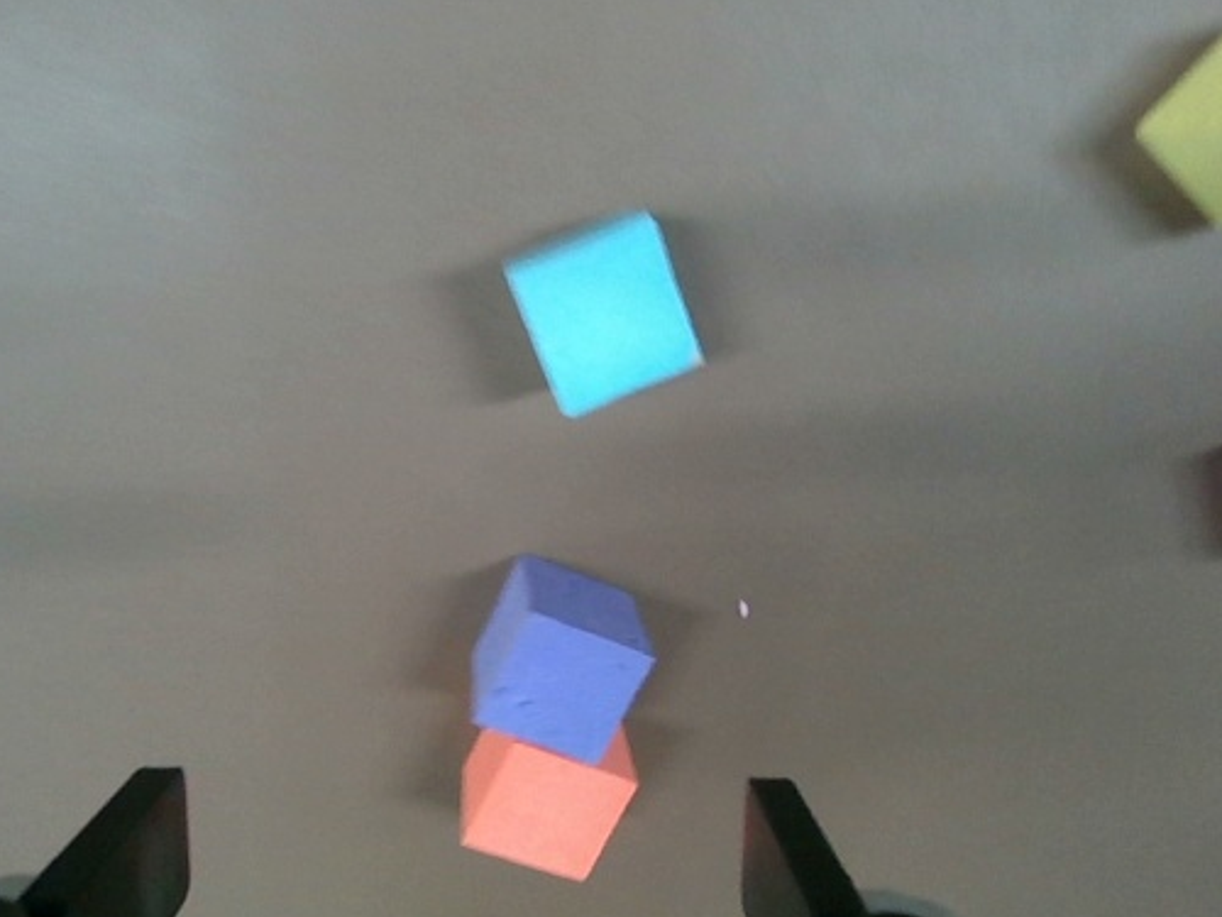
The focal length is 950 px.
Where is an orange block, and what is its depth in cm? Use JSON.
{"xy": [548, 798], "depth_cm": 43.2}
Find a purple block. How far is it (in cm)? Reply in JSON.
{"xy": [565, 656], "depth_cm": 40.8}
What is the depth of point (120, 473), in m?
0.432
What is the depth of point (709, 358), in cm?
43.5
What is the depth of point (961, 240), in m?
0.426
